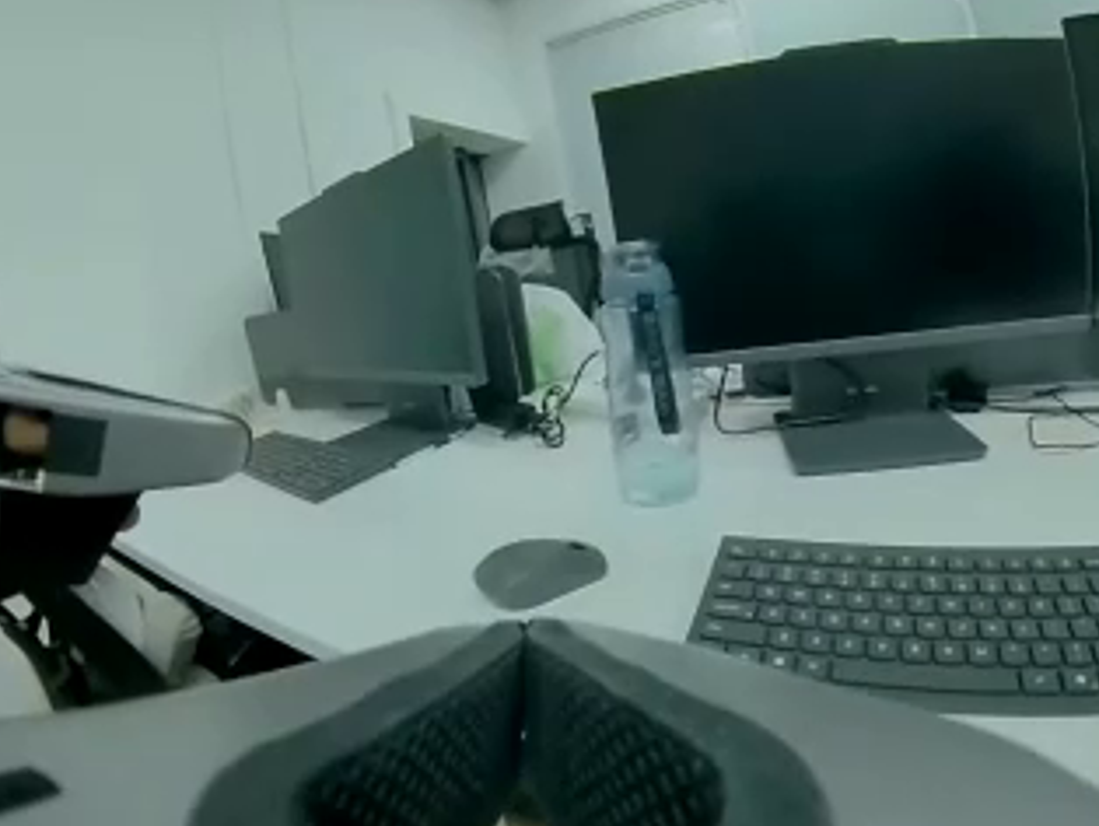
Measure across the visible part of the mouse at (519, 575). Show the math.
True span ~ 10.6 cm
Opposite edges: (474, 575), (603, 575)
Span in the image = 603 - 474 = 129 px
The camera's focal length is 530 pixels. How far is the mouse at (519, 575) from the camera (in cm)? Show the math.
Distance from the camera = focal length * true span / span in the image = 530 * 10.6 / 129 = 43.6 cm
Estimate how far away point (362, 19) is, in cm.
200.2
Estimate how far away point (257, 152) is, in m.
1.586
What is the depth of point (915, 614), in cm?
26.3
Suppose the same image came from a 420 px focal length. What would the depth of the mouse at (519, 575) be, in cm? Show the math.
Distance from the camera = focal length * true span / span in the image = 420 * 10.6 / 129 = 34.5 cm
